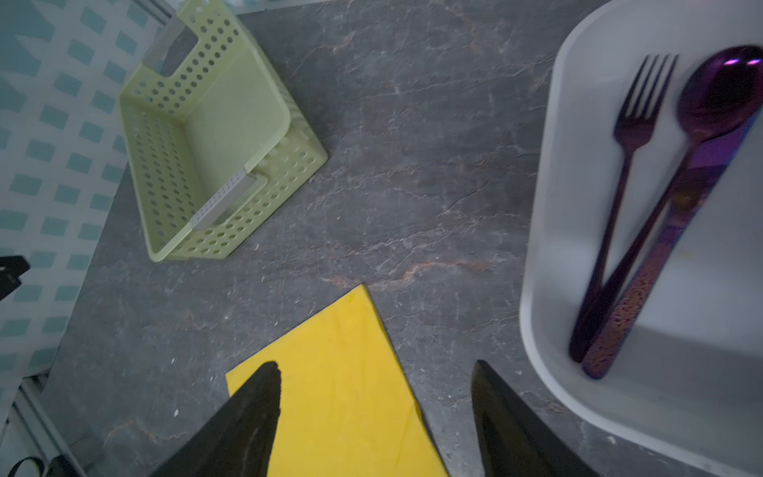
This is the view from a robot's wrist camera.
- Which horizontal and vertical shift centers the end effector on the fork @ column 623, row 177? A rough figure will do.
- Right 19 centimetres and up 3 centimetres
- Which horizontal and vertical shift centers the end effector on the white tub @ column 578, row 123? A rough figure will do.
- Right 17 centimetres and up 6 centimetres
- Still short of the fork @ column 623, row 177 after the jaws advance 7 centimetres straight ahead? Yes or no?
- Yes
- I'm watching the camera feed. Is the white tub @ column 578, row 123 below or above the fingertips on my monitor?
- Above
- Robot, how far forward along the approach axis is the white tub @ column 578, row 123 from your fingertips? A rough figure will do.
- 17 centimetres
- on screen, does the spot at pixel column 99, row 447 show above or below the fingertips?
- Below
